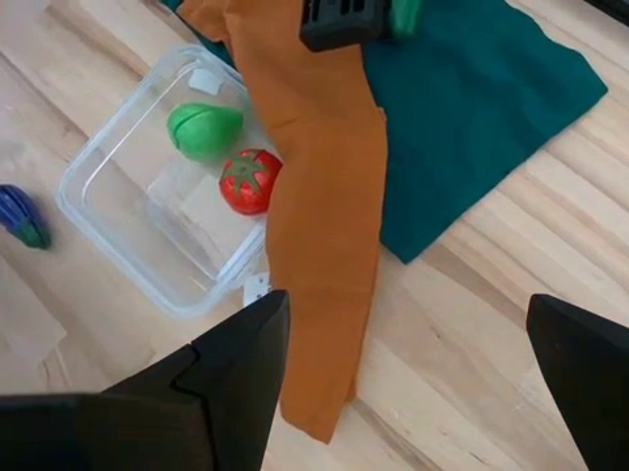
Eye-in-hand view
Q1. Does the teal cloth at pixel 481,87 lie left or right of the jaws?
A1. Right, no doubt.

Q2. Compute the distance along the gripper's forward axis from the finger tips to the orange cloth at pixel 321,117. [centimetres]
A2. Around 21.7cm to go.

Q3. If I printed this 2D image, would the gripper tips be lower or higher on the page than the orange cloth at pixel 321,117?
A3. In the 2D image, the gripper tips appear lower than the orange cloth at pixel 321,117.

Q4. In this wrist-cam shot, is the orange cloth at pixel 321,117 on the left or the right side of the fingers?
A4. left

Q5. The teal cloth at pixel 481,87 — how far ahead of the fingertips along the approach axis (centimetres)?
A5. That'd be 29.4cm.

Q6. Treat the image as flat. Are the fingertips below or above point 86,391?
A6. In the image, the fingertips are above point 86,391.

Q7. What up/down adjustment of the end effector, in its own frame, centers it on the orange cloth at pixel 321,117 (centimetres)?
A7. That's 3.1cm up, gripper frame.

